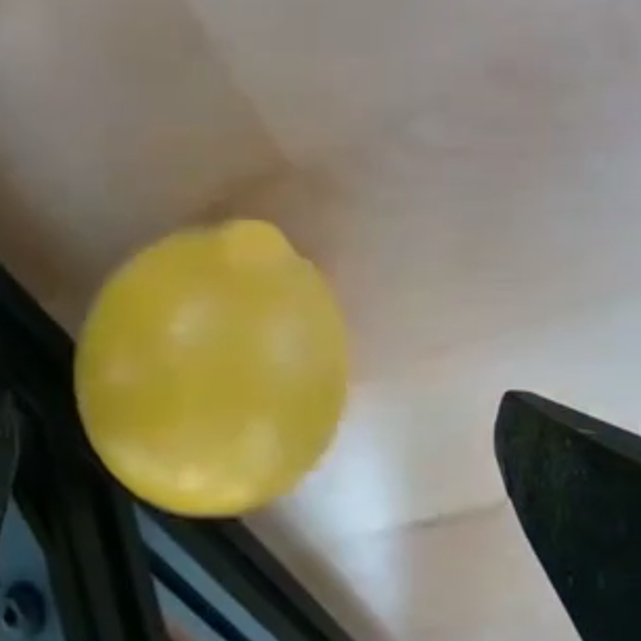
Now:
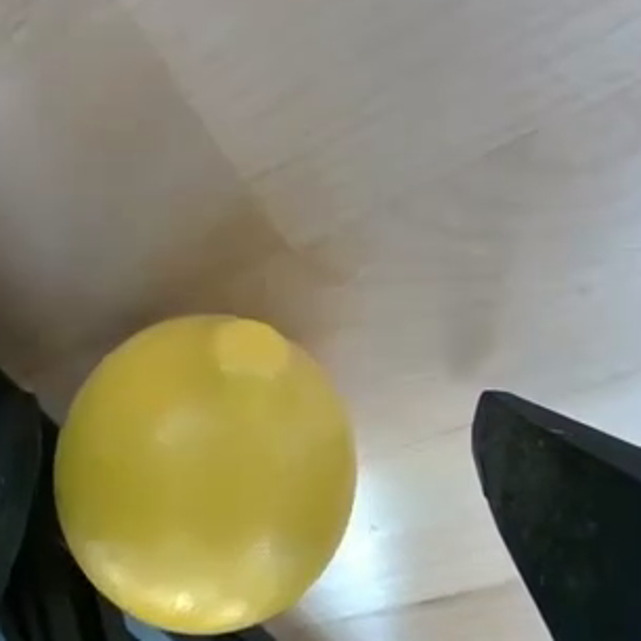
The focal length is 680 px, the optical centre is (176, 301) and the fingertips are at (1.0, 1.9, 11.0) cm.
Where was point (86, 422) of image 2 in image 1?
[105, 322]
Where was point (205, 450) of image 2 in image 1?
[213, 342]
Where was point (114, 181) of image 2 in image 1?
[128, 104]
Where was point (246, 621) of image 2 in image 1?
[245, 501]
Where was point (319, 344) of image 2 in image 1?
[320, 259]
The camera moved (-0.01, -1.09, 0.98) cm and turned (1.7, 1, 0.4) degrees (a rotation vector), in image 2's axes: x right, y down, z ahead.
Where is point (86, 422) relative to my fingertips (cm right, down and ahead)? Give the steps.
In image 1: (105, 322)
Lens distortion: small
Corrected for the turn = (105, 322) rotated by (-1.7, -1, -0.4) degrees = (93, 343)
Parallax in y = 343 - 422 = -79 px
Pixels from centre = 343 - 301 = 42 px
Depth = (focal length * move down - pixels from centre * move ahead) / parallax = (680 * (-1.09) - 42 * 0.98) / (-79) = (-741.2 - 41.16) / (-79) = -782.36 / (-79) = 9.9 cm
Right of the camera = (x - centre x) * depth / focal length = (86 - 176) * 9.9 / 680 = -1.3 cm
Down from the camera = (y - centre y) * depth / focal length = (422 - 301) * 9.9 / 680 = 1.8 cm
From the fingertips = (right, down, depth) - fingertips = (-1.3, 1.8, 9.9) - (1.0, 1.9, 11.0) = (-2.3, -0.1, -1.1) cm
Between the fingers? maybe
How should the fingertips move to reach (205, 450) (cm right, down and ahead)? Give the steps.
In image 1: (213, 342)
Lens distortion: small
Corrected for the turn = (213, 342) rotated by (-1.7, -1, -0.4) degrees = (202, 362)
Parallax in y = 362 - 450 = -88 px
Pixels from centre = 362 - 301 = 61 px
Depth = (focal length * move down - pixels from centre * move ahead) / parallax = (680 * (-1.09) - 61 * 0.98) / (-88) = (-741.2 - 59.78) / (-88) = -800.98 / (-88) = 9.1 cm
Right of the camera = (x - centre x) * depth / focal length = (205 - 176) * 9.1 / 680 = 0.4 cm
Down from the camera = (y - centre y) * depth / focal length = (450 - 301) * 9.1 / 680 = 2.0 cm
From the fingertips = (right, down, depth) - fingertips = (0.4, 2.0, 9.1) - (1.0, 1.9, 11.0) = (-0.6, 0.1, -1.9) cm
Between the fingers? yes
